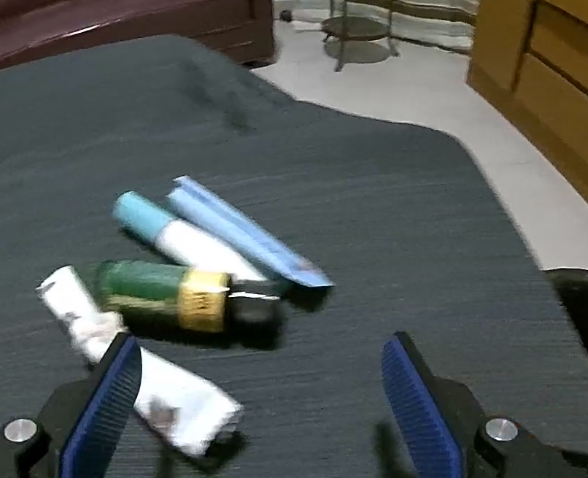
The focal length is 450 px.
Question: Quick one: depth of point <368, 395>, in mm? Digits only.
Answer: 146

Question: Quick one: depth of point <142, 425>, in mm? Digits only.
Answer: 136

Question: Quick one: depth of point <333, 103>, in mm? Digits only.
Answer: 1447

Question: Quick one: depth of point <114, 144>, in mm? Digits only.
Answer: 250

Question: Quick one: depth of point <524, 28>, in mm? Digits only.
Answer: 1140

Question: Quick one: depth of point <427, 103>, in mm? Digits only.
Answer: 1462

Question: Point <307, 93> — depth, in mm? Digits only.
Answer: 1490

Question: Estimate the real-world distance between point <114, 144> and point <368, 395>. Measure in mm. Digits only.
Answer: 201

